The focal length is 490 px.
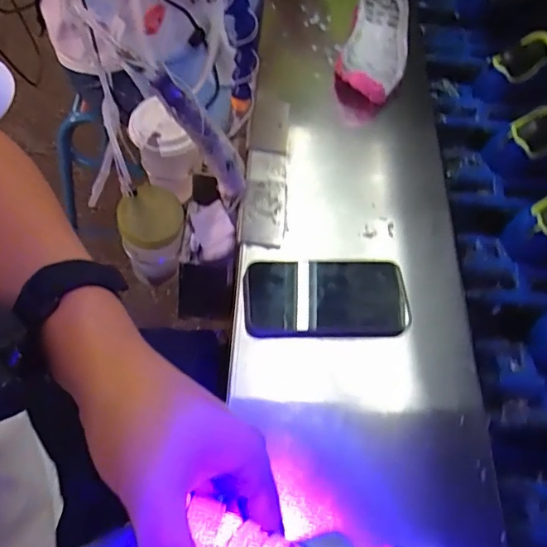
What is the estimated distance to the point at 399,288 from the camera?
0.508 m

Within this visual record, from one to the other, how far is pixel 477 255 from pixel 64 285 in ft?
1.691

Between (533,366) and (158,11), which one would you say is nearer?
(533,366)

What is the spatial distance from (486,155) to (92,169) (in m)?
0.748

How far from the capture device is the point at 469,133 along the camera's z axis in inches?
28.95

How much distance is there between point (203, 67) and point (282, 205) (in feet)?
1.299

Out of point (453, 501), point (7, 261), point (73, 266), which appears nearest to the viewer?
point (73, 266)

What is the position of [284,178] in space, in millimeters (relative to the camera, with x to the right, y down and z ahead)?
(12, -112, 572)

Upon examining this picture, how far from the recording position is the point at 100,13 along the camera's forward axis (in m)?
0.707

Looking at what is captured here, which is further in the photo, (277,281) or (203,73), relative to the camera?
(203,73)

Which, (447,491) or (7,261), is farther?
(447,491)

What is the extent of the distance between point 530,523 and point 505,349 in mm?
172

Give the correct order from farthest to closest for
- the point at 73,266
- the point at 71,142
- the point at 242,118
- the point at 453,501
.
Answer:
the point at 71,142, the point at 242,118, the point at 453,501, the point at 73,266

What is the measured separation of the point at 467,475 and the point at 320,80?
0.511 metres

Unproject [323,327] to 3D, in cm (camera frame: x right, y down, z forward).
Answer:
(5.0, 5.3, 48.5)

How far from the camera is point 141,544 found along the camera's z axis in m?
0.196

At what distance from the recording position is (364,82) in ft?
2.071

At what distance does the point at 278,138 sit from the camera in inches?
23.60

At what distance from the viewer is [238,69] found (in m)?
0.578

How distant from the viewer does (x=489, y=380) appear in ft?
1.747

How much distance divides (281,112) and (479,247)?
30.1cm

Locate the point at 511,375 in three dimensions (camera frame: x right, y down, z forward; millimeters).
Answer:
(255, 110, 537)

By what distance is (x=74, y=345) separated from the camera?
25.0 cm
